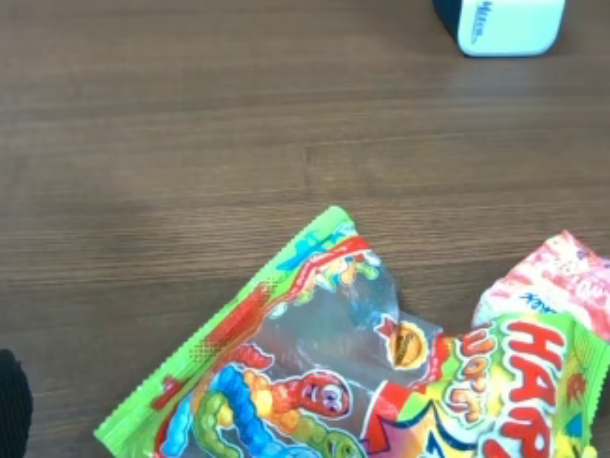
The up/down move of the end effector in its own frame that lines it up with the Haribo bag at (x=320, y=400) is 3.4 in down.
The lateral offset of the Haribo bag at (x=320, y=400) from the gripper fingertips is 0.3 in to the left.
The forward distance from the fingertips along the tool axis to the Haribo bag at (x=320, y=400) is 3.0 in.
